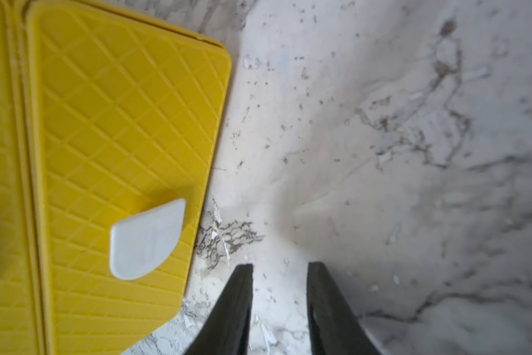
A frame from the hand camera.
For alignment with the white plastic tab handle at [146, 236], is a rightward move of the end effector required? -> No
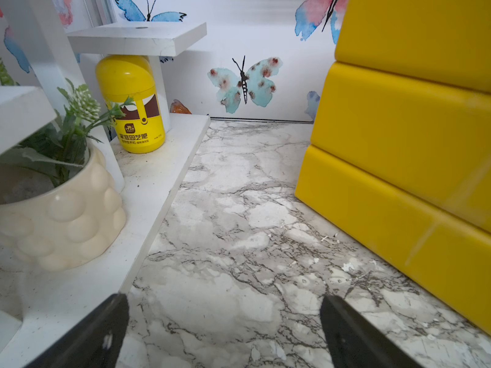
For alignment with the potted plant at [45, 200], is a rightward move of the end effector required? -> No
